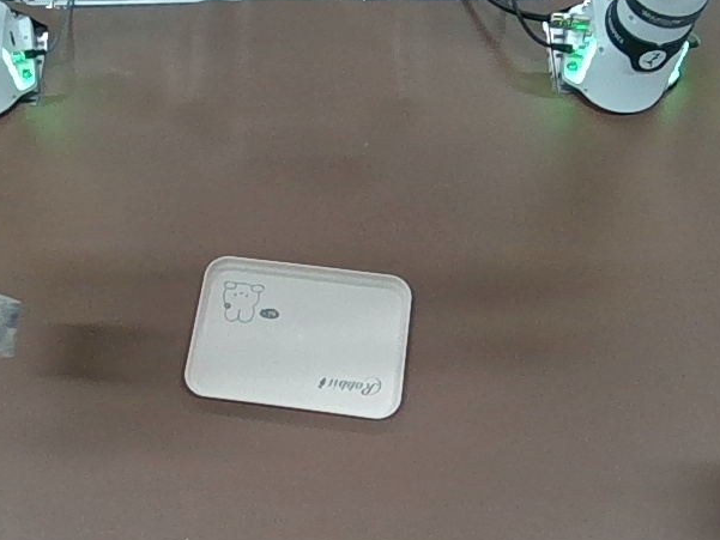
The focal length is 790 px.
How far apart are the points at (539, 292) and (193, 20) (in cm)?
73.1
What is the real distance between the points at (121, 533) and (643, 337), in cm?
78.0
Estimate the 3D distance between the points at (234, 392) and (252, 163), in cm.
37.3
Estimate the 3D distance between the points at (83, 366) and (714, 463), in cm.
88.3
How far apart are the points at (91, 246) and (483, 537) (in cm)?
70.6
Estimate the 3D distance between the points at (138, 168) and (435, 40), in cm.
54.2
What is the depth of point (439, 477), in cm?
106.4
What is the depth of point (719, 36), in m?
1.316
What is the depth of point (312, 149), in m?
1.242
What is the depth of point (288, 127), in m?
1.254
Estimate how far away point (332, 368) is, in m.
1.121
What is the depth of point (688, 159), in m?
1.234
